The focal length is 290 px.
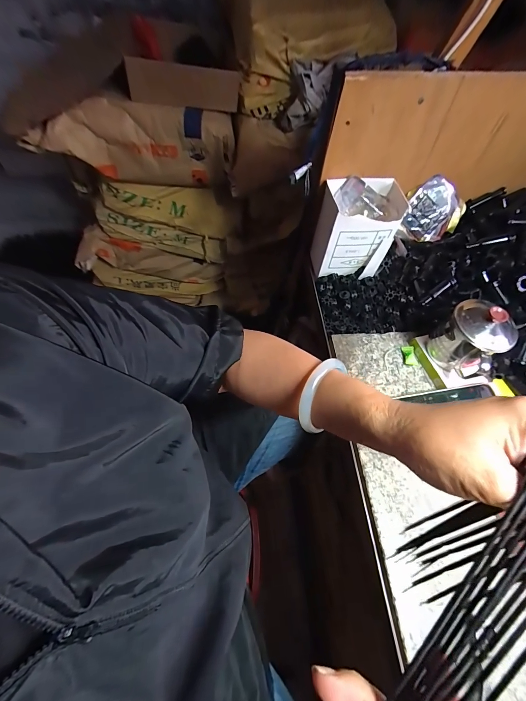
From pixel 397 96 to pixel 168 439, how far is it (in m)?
0.51

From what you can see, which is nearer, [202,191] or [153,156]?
[153,156]

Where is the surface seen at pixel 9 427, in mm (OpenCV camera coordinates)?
(-138, 42, 160)

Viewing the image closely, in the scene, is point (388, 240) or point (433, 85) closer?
point (433, 85)

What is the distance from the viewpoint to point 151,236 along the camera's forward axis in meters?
1.08

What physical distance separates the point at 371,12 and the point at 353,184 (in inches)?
22.95

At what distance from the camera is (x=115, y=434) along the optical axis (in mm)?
203

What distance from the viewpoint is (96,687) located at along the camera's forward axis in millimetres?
174

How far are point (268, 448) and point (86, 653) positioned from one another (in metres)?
0.39

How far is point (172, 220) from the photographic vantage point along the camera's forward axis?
100.7 centimetres

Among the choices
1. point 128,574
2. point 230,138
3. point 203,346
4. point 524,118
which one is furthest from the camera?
point 230,138

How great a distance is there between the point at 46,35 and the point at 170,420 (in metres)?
1.50

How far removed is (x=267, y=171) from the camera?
88.0 cm

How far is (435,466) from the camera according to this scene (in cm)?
16.9

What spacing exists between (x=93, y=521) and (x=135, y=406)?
76 millimetres

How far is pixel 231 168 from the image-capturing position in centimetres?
84.1

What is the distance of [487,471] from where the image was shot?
157 mm

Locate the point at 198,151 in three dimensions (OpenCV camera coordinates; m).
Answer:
(-0.179, -0.552, 0.817)

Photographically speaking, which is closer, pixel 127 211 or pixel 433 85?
pixel 433 85

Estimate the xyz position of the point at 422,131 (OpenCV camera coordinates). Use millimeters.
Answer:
(240, -328, 440)

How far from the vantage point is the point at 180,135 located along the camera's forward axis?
76.9 cm

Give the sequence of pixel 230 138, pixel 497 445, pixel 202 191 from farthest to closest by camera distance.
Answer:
pixel 202 191 → pixel 230 138 → pixel 497 445

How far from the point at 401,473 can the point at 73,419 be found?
0.38 m
